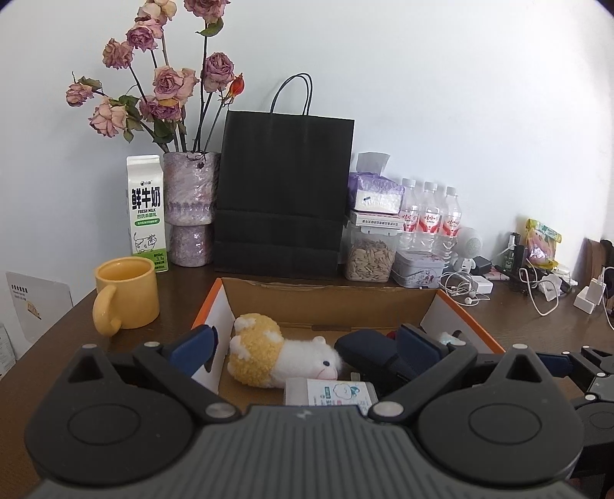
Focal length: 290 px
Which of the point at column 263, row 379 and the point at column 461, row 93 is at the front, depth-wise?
the point at column 263, row 379

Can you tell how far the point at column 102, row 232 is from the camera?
0.646 m

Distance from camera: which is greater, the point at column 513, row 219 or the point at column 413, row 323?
the point at column 513, row 219

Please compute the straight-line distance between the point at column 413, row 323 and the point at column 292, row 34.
0.669 m

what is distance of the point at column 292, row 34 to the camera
0.529 m

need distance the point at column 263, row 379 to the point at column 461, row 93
0.784 m

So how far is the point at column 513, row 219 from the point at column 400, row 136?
0.448 m

